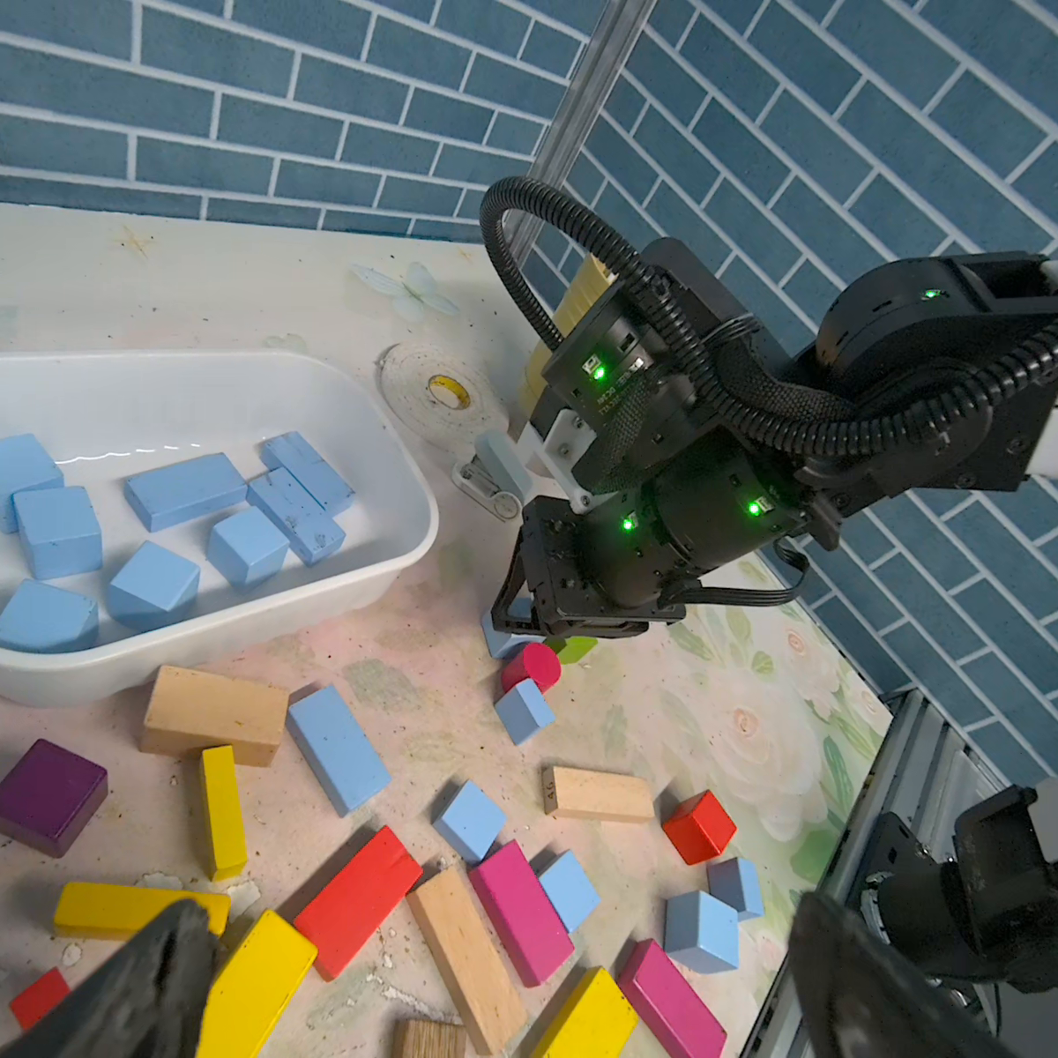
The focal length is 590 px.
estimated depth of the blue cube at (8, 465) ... 28.9 cm.
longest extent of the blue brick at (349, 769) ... 6.0 cm.
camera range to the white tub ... 33.3 cm.
